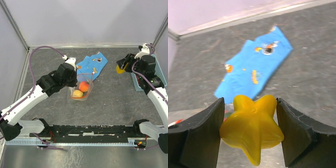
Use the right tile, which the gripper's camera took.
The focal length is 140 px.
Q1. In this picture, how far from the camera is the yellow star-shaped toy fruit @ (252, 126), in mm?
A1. roughly 106mm

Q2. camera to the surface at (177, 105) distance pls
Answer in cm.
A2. roughly 64.7cm

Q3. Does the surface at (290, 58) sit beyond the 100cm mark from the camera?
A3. no

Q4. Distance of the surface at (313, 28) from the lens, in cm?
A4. roughly 44.5cm

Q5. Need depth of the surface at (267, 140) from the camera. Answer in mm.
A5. roughly 108mm

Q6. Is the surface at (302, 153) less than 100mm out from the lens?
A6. yes

